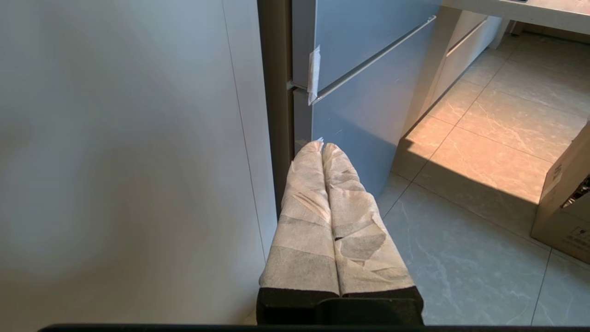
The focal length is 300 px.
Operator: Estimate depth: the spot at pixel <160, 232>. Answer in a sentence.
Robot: The spot at pixel <160, 232> is at a depth of 20.0 inches.
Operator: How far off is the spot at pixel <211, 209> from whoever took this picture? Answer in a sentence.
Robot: The spot at pixel <211, 209> appears at a camera distance of 23.3 inches.
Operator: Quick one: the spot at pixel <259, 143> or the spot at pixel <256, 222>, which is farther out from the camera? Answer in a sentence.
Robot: Of the spot at pixel <256, 222> and the spot at pixel <259, 143>, the camera is farther from the spot at pixel <256, 222>.
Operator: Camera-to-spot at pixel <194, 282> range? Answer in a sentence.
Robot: Measured from the camera, the spot at pixel <194, 282> is 26.0 inches away.
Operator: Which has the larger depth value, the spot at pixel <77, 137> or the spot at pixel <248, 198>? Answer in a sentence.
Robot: Of the spot at pixel <77, 137> and the spot at pixel <248, 198>, the more distant from the viewpoint is the spot at pixel <248, 198>.
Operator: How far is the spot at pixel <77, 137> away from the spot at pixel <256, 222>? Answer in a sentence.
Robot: From the spot at pixel <77, 137> to the spot at pixel <256, 222> it is 18.9 inches.
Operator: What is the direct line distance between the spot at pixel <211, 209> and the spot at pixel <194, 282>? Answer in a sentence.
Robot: As the crow flies, the spot at pixel <211, 209> to the spot at pixel <194, 282> is 7.6 inches.
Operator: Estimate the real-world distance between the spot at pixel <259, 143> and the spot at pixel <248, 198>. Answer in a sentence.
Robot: Going straight from the spot at pixel <259, 143> to the spot at pixel <248, 198> covers 5.5 inches.
